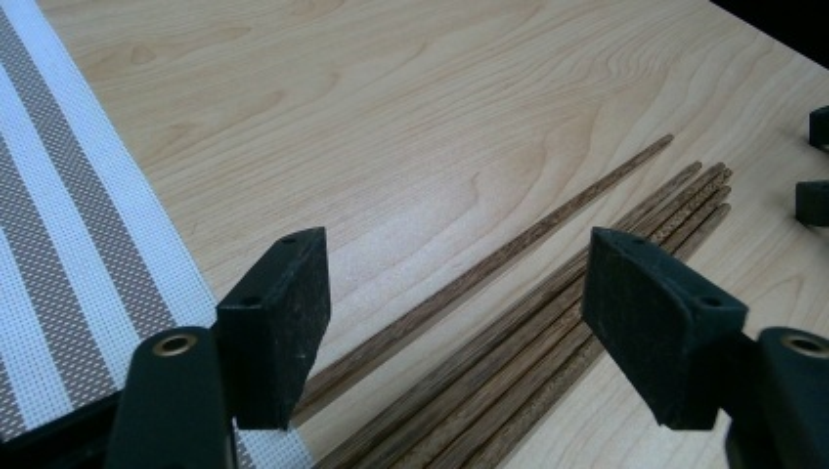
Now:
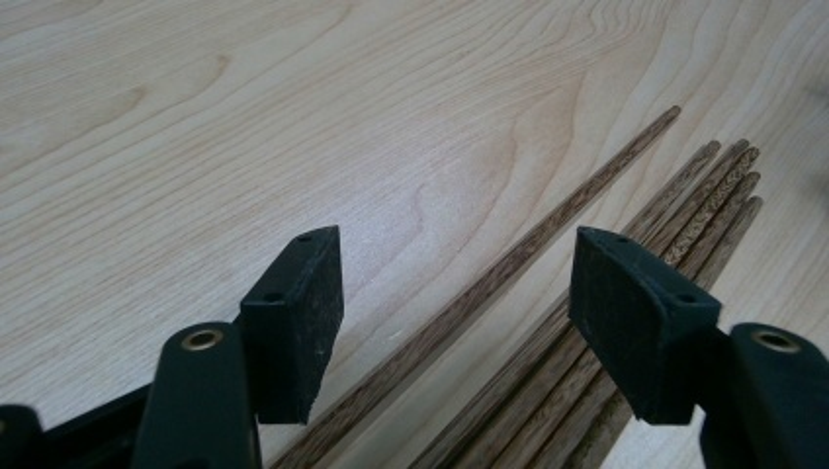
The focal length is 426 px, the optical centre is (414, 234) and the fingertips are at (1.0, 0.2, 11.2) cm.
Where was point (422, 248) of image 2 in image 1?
[479, 213]
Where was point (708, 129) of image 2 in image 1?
[695, 153]
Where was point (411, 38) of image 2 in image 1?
[470, 70]
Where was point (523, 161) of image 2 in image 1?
[551, 163]
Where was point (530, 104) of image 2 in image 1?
[558, 124]
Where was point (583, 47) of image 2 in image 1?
[601, 86]
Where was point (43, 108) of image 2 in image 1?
[218, 100]
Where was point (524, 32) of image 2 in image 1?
[556, 71]
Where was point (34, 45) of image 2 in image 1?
[208, 58]
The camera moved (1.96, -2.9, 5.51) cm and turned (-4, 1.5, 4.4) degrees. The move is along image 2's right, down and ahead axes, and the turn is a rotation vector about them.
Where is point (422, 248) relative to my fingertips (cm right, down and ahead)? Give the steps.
In image 1: (479, 213)
Lens distortion: small
Without the rotation = (479, 213) rotated by (4, -1.5, -4.4) degrees = (465, 179)
Parallax in y = 179 − 248 = -69 px
Pixels from centre = 179 − 234 = -55 px
Depth = (focal length × move down − pixels from centre × move ahead) ÷ parallax = (426 × (-2.9) − (-55) × 5.51) ÷ (-69) = (-1235.4 − (-303.05)) ÷ (-69) = -932.35 ÷ (-69) = 13.5 cm
Right of the camera = (x − centre x) × depth ÷ focal length = (422 − 414) × 13.5 ÷ 426 = 0.3 cm
Down from the camera = (y − centre y) × depth ÷ focal length = (248 − 234) × 13.5 ÷ 426 = 0.4 cm
Offset = (right, down, depth) − fingertips = (0.3, 0.4, 13.5) − (1.0, 0.2, 11.2) = (-0.7, 0.2, 2.3) cm
Between the fingers? no
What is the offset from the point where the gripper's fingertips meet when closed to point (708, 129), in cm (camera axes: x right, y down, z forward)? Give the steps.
In image 1: (695, 153)
Lens distortion: small
Without the rotation = (695, 153) rotated by (4, -1.5, -4.4) degrees = (676, 102)
Parallax in x = 676 − 708 = -32 px
Pixels from centre = 676 − 414 = 262 px
Depth = (focal length × move right − pixels from centre × move ahead) ÷ parallax = (426 × 1.96 − 262 × 5.51) ÷ (-32) = (834.96 − 1443.62) ÷ (-32) = -608.66 ÷ (-32) = 19.0 cm
Right of the camera ≈ 13.3 cm
Down from the camera ≈ -4.7 cm
Offset = (right, down, depth) − fingertips = (13.3, -4.7, 19.0) − (1.0, 0.2, 11.2) = (12.3, -4.9, 7.8) cm
Between the fingers? no
